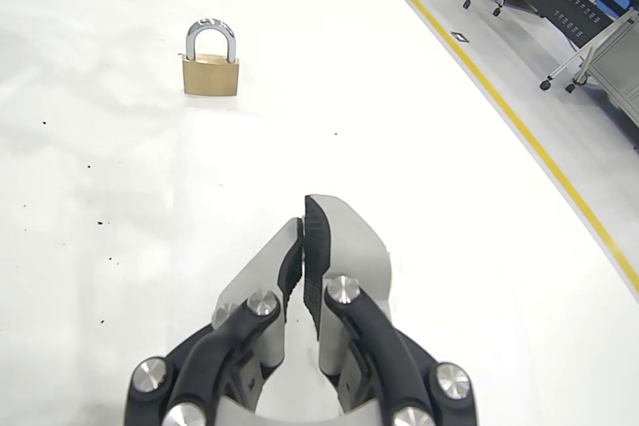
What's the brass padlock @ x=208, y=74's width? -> about 4.1 cm
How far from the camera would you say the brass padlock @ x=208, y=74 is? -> about 25.4 cm
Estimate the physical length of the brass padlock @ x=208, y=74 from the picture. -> about 6.0 cm
